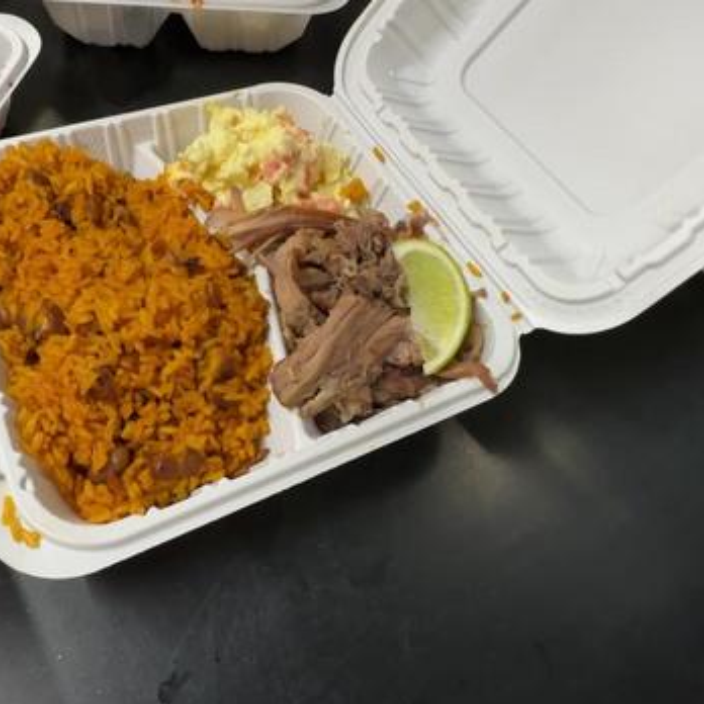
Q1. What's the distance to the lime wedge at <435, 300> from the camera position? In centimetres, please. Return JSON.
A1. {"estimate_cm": 26.5}

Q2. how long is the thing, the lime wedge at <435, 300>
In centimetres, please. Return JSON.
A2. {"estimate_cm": 4.7}

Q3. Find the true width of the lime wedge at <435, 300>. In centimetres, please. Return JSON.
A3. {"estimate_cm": 2.3}

